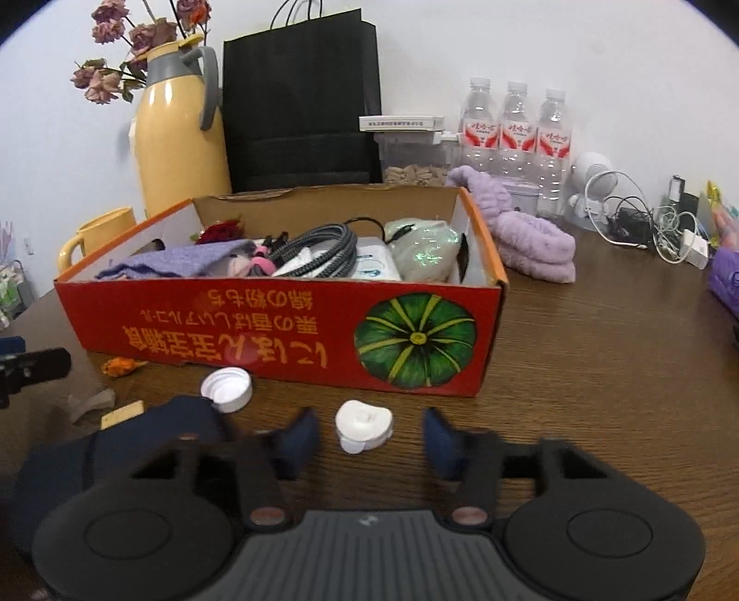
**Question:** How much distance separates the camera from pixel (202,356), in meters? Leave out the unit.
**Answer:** 0.200

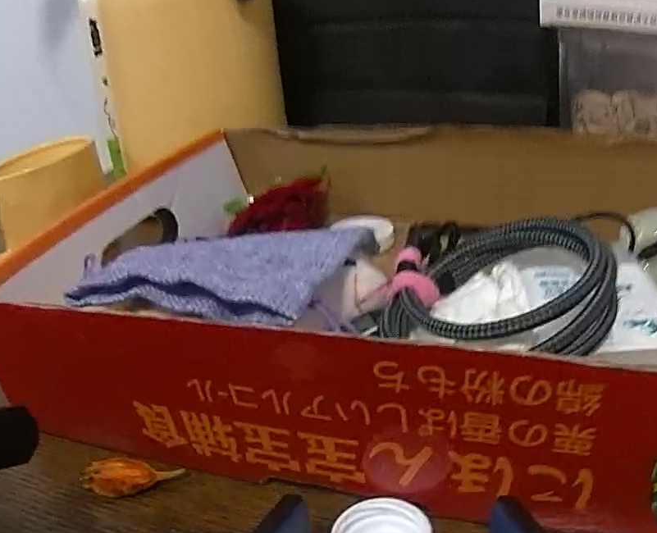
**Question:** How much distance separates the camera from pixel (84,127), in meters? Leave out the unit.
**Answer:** 0.858

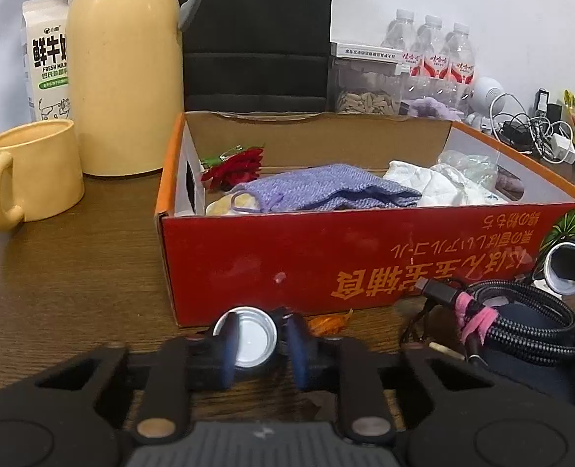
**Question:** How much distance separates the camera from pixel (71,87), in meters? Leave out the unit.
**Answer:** 0.333

